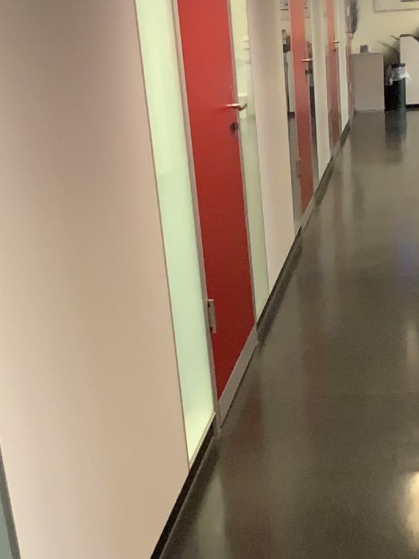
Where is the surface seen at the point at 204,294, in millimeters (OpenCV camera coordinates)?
(-19, 54, 3585)

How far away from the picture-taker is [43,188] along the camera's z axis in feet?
6.35

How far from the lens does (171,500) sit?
9.31ft

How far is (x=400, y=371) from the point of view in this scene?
12.8 ft

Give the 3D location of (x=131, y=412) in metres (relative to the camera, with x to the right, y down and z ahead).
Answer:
(-0.19, 0.33, 2.40)

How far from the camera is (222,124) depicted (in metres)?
3.87

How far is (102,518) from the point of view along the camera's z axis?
220 centimetres

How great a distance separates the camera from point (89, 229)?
7.20 ft

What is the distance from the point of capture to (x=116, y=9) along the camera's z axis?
2.48 m

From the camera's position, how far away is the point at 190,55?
3431 millimetres

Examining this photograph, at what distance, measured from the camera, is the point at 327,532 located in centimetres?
273

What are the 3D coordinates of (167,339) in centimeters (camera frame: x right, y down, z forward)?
(-12, 17, 281)
